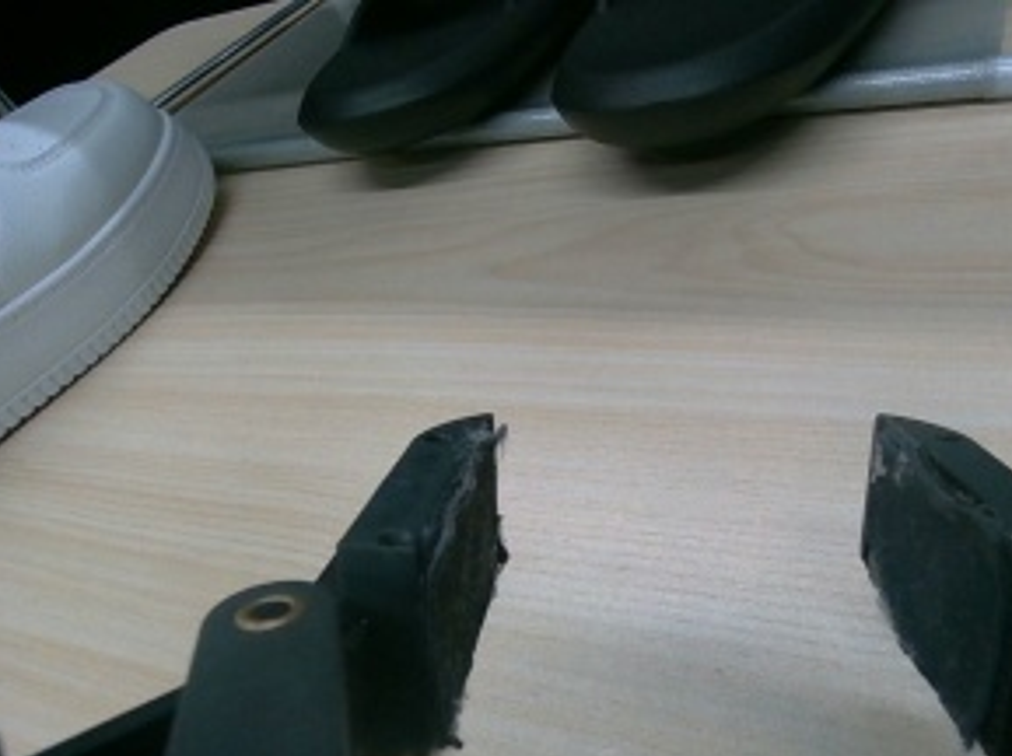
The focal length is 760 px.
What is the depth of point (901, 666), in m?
0.120
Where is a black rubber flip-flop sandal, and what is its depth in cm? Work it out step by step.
Pixel: (674, 71)
Edge pixels: (555, 75), (824, 75)
Size in the image = 824 - 555 = 269 px
Actual size ≈ 7.9 cm
Distance from the camera = focal length · actual size / size in the image = 760 · 7.9 / 269 = 22.3 cm
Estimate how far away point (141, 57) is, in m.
0.593
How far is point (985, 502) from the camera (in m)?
0.074
